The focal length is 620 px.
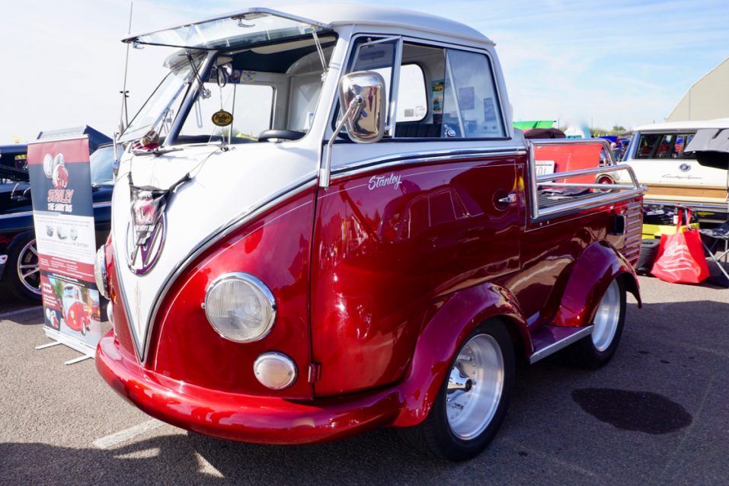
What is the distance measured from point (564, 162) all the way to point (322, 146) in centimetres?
644

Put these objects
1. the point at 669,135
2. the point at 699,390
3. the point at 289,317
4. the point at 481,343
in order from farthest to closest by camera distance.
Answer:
the point at 669,135 → the point at 699,390 → the point at 481,343 → the point at 289,317

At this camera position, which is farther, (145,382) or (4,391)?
(4,391)

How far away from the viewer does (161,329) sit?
2763 millimetres

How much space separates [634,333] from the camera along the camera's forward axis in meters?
5.54

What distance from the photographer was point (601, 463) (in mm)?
3263

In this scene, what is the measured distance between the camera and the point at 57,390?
426cm

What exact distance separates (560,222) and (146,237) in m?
2.57

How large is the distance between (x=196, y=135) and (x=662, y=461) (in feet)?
10.2

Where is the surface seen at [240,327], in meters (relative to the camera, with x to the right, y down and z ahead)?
(-0.52, 0.36, 2.57)

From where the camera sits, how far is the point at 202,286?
2622 millimetres

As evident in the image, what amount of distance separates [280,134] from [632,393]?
2.96 meters

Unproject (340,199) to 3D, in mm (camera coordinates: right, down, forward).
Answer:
(-101, -188, 2636)

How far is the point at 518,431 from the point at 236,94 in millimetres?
2609

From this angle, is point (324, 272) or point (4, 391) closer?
point (324, 272)

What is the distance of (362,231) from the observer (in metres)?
2.66

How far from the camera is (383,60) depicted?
10.0 ft

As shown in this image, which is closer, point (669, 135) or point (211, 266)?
point (211, 266)

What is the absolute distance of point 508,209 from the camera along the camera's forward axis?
3.49 m

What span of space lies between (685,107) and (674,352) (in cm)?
2551

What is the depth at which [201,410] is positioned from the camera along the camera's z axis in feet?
8.49

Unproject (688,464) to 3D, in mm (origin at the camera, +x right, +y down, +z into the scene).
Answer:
(1705, 1166, 3245)

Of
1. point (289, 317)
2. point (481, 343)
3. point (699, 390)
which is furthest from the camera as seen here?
point (699, 390)
